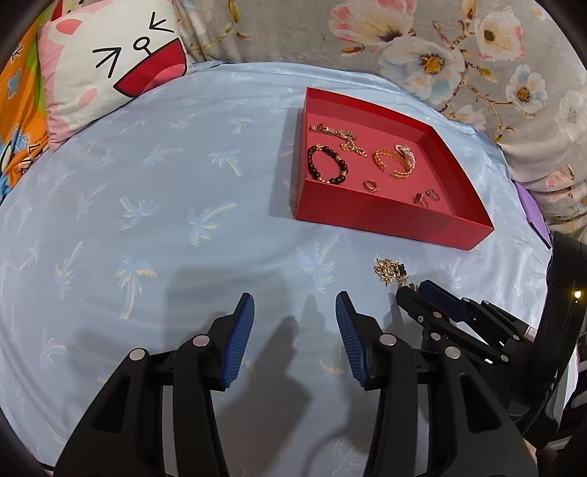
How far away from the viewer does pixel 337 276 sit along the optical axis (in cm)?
18.5

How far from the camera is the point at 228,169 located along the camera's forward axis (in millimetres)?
233

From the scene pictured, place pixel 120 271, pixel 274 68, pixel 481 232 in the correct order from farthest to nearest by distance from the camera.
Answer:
1. pixel 274 68
2. pixel 481 232
3. pixel 120 271

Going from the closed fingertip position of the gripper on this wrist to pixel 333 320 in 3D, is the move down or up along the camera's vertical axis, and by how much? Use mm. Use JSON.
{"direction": "down", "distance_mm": 28}

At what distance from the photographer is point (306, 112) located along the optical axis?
24.7 cm

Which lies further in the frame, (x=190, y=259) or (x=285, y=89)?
(x=285, y=89)

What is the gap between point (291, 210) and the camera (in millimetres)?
214

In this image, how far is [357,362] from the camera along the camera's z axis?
7.6 centimetres

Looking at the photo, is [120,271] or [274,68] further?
[274,68]

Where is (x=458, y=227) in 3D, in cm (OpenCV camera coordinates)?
(17.9, -1.2, 19.8)

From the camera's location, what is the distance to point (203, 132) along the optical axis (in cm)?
26.8

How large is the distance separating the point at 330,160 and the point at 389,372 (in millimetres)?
254

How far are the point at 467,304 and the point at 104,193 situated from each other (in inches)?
14.87

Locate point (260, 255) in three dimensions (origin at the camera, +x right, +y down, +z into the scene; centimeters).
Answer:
(-2.7, 1.4, 18.2)

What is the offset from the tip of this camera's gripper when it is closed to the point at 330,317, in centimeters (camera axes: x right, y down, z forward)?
(2.8, 2.6, 3.4)

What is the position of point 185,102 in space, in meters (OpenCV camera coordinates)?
(-0.192, -0.242, 0.315)

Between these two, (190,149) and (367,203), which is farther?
(190,149)

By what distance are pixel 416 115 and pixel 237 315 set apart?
0.522m

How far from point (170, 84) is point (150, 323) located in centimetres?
45.2

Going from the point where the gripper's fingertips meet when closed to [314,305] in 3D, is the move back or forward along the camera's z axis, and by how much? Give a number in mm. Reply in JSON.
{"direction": "forward", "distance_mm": 37}

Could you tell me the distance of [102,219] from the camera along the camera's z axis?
16.9 cm

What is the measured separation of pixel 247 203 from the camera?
21.1cm

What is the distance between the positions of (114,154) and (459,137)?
0.691 meters

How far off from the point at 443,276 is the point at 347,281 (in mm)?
119

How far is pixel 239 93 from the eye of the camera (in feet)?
1.133

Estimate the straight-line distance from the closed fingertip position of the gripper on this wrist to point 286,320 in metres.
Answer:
0.037

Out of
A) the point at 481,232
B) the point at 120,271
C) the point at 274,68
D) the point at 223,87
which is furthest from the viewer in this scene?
the point at 274,68
